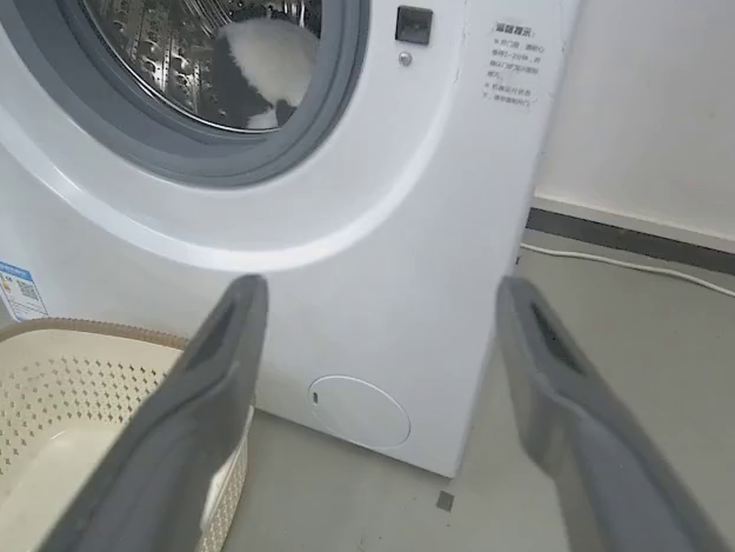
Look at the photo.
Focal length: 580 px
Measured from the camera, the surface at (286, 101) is 653 mm away.
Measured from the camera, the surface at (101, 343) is 609 mm away.
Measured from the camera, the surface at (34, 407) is 640 mm away.
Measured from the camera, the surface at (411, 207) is 425 mm away.
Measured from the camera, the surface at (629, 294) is 908 mm away.
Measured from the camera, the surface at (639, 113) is 843 mm away.
